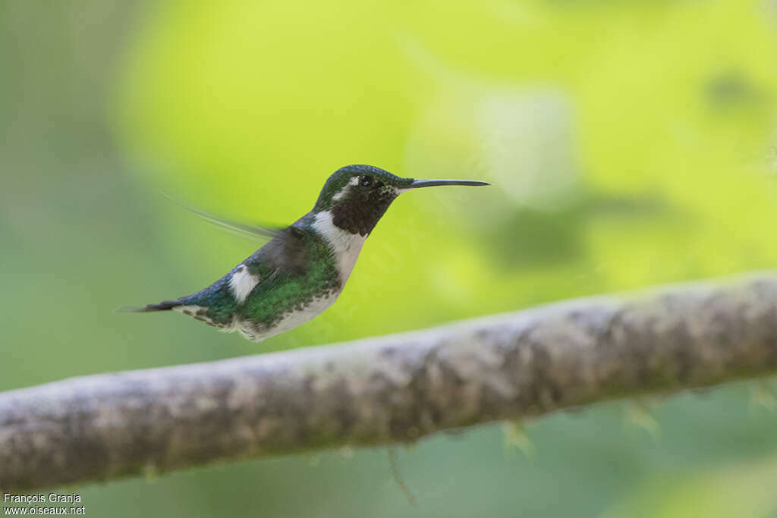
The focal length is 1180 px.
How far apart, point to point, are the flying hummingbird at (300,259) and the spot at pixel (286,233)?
0.6cm
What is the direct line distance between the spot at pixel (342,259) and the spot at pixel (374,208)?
1.2cm
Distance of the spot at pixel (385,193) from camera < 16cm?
no
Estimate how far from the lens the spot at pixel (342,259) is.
21.2cm
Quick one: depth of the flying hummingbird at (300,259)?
22.2cm
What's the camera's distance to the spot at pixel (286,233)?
21.9cm
